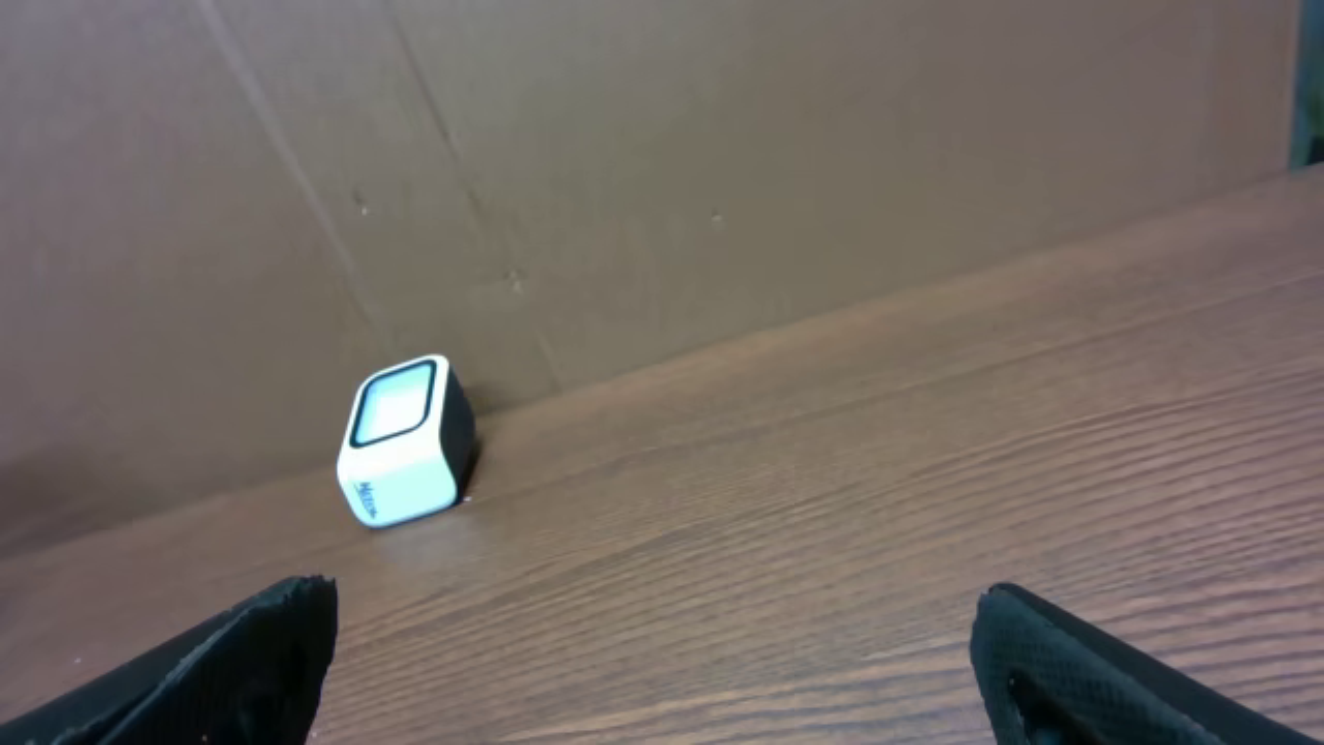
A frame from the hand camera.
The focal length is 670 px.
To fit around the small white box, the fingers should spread eleven centimetres.
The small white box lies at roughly fifty-one centimetres from the camera.
